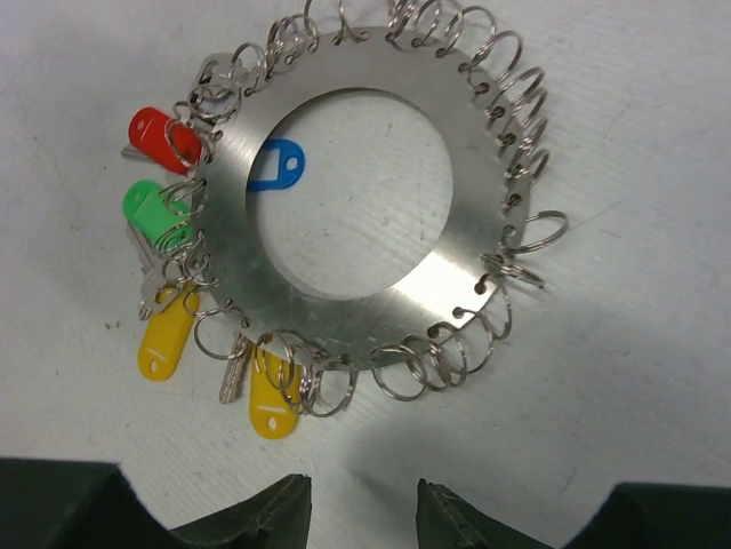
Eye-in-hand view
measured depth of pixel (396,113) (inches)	6.9
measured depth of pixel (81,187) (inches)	9.2
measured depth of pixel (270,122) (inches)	7.5
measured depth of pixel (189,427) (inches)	7.7
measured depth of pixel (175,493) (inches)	7.7
